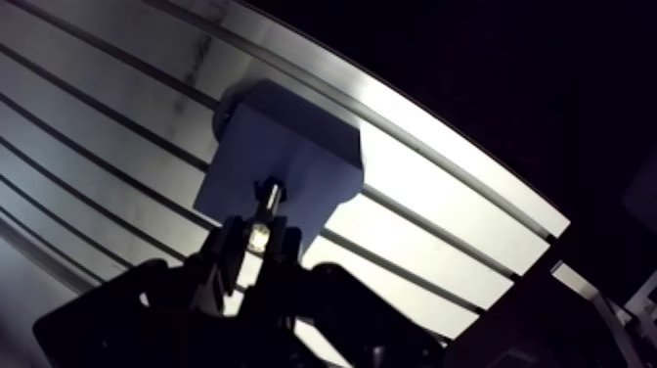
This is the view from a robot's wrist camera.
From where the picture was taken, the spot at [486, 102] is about 1001 millimetres away.
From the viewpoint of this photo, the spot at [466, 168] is 268 millimetres away.
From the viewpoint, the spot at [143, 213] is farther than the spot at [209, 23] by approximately 72 millimetres.
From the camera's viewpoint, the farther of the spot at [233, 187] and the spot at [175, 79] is the spot at [175, 79].
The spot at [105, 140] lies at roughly 279 millimetres from the camera.
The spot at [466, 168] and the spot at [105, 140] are 296 millimetres apart.
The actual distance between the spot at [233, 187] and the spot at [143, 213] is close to 152 millimetres.
